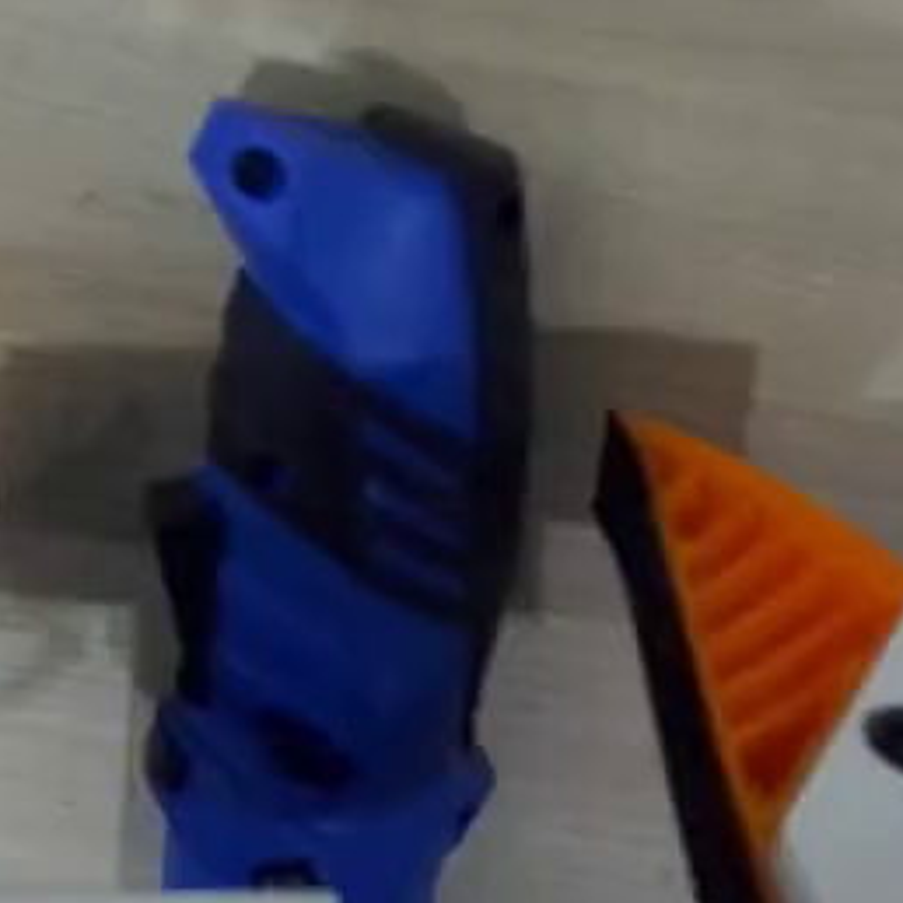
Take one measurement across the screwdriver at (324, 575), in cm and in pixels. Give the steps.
True size ≈ 5.3 cm
Edge pixels: (159, 557), (507, 596)
Size in the image = √((507 − 159)² + (596 − 557)²) = 350 px
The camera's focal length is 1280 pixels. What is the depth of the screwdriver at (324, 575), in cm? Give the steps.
Depth = focal length × true size ÷ size in the image = 1280 × 5.3 ÷ 350 = 19.4 cm
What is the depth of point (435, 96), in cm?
19.7
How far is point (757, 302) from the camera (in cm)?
20.8
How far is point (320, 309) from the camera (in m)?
0.18
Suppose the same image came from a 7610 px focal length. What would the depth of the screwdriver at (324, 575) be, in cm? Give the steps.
Depth = focal length × true size ÷ size in the image = 7610 × 5.3 ÷ 350 = 115.2 cm
